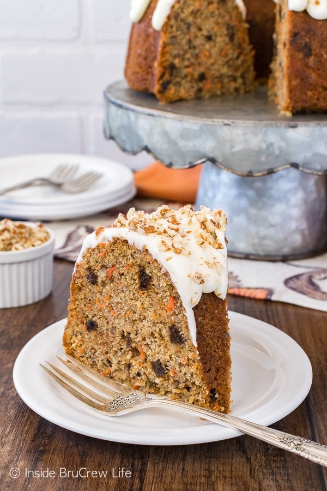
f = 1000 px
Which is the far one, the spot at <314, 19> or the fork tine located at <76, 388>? the spot at <314, 19>
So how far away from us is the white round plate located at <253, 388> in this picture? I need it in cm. 57 cm
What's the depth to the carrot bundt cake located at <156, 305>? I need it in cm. 56 cm
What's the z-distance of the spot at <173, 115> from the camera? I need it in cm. 70 cm
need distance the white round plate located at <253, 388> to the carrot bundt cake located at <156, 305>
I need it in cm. 7 cm
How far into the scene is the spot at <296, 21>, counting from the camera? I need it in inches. 28 in
